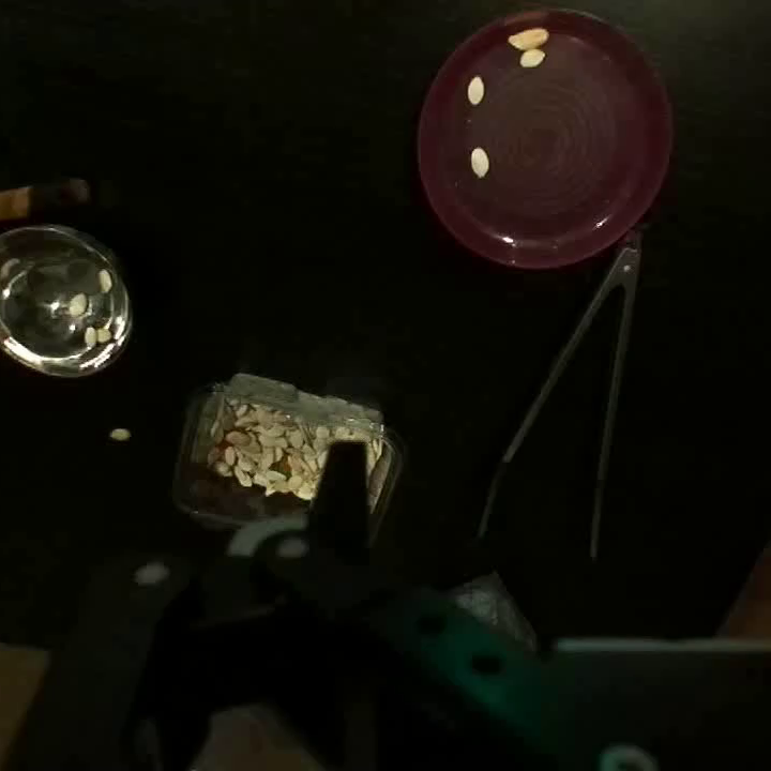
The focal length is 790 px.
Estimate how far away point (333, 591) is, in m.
0.104
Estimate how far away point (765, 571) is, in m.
0.821
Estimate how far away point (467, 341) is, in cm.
66.7
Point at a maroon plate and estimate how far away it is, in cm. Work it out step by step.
Location: (571, 119)
Opposite edges: (418, 139), (670, 139)
Size in pixels = 670 - 418 = 252 px
Physical size: about 18.3 cm
Distance = focal length * physical size / size in pixels = 790 * 18.3 / 252 = 57.4 cm
